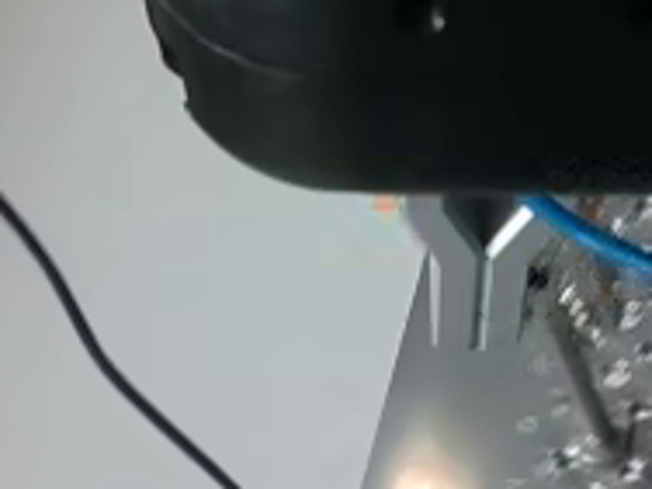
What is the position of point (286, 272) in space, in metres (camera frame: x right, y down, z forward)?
(-0.038, 0.027, 1.025)

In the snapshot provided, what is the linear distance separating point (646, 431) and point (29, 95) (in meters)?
1.066

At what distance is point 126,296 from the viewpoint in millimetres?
1084

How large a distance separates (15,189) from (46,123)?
3.35 inches

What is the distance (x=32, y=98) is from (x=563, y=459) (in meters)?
1.047

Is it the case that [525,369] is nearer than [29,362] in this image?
Yes

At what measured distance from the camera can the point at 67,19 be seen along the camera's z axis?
4.223 ft

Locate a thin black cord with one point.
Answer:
[1,202]

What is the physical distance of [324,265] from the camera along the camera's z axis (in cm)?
101.3

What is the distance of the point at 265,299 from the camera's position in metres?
1.018

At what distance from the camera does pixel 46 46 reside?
1.278m

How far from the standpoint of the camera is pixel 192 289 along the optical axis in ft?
3.469

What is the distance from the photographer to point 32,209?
1.180 metres

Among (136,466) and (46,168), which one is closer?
(136,466)

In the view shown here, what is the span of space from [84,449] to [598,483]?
795 millimetres

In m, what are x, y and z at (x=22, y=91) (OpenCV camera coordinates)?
(-0.351, -0.177, 1.260)

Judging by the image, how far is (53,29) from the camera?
1287 mm

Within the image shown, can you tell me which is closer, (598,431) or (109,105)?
(598,431)
